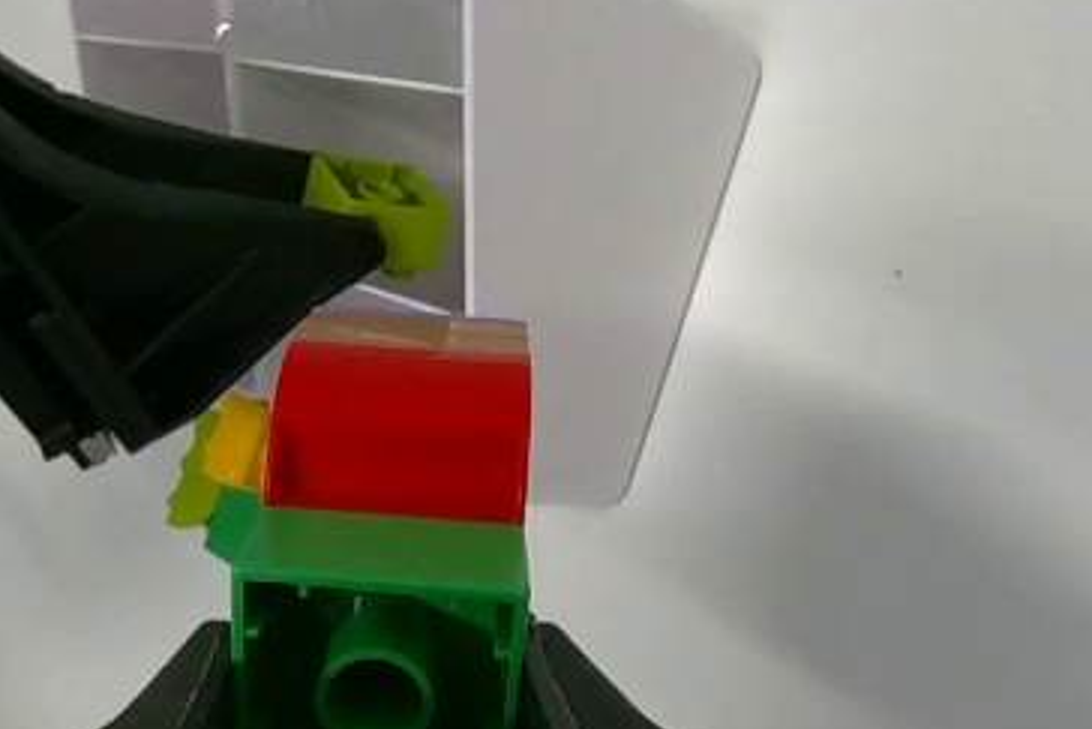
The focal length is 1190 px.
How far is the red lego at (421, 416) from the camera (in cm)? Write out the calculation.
Actual size: about 3.1 cm
Opposite edges: (273, 406), (528, 424)
Apparent size = sqrt((528 - 273)^2 + (424 - 406)^2) = 256 px
Depth = focal length * actual size / apparent size = 1190 * 3.1 / 256 = 14.4 cm
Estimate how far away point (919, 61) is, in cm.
30.6
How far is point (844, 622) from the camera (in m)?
0.31
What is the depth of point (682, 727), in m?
0.34
